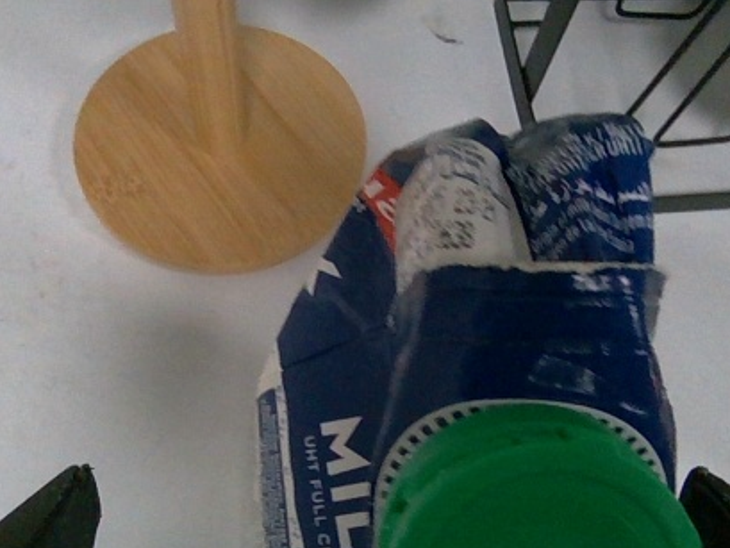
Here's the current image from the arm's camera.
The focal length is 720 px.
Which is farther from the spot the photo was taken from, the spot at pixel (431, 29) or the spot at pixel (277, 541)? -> the spot at pixel (431, 29)
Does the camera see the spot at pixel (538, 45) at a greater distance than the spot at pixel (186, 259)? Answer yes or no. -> yes
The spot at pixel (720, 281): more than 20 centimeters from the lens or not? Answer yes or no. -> yes
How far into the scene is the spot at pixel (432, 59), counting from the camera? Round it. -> around 35 centimeters
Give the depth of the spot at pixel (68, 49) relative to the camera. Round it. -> around 34 centimeters
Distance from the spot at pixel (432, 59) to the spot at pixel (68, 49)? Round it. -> around 17 centimeters
